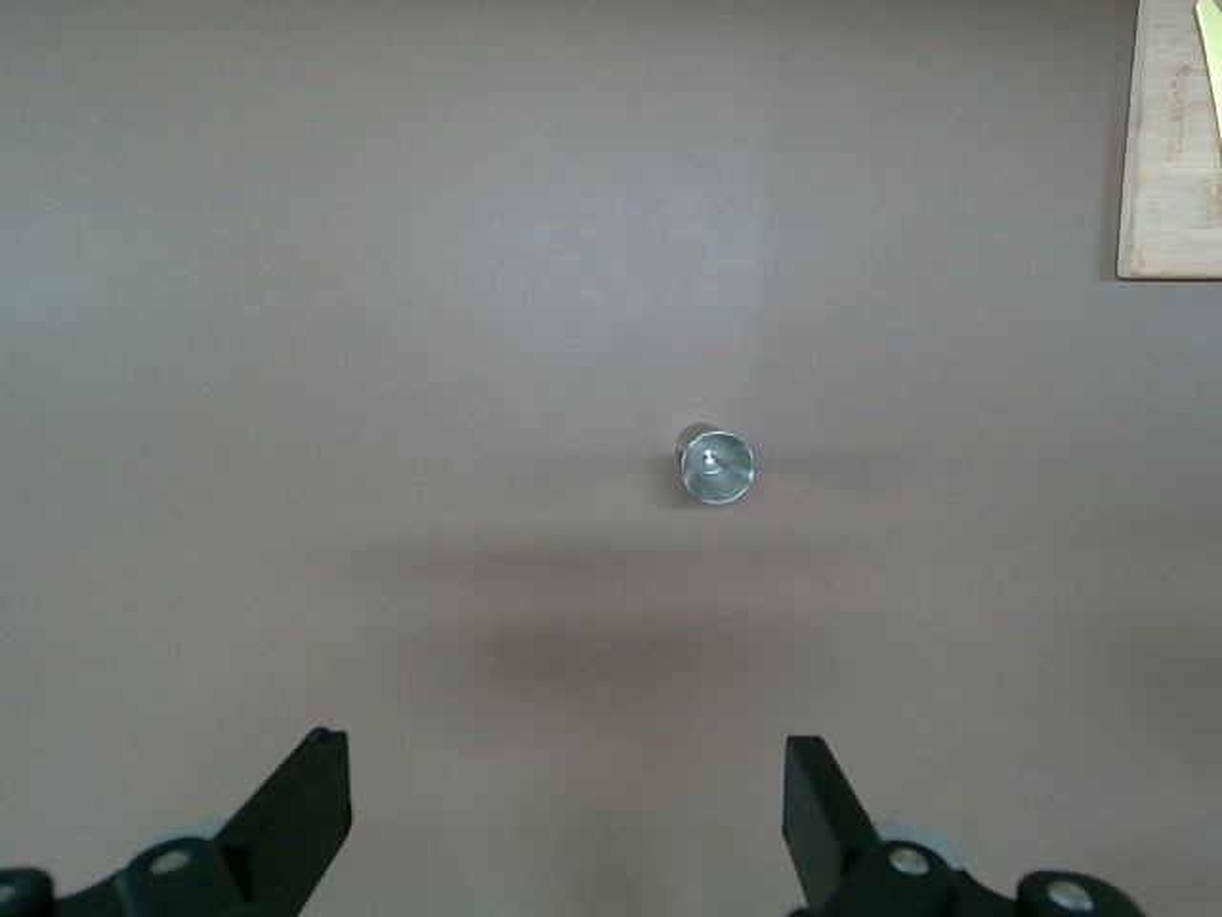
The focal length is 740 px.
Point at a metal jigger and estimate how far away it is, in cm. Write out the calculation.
Pixel: (715, 459)
Opposite edges: (696, 495), (728, 432)
Size in the image = √((728 − 696)² + (495 − 432)²) = 71 px
True size ≈ 5.1 cm
Depth = focal length × true size ÷ size in the image = 740 × 5.1 ÷ 71 = 53.2 cm
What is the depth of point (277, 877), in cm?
12.4
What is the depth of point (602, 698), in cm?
62.6
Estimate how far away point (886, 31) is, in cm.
55.1
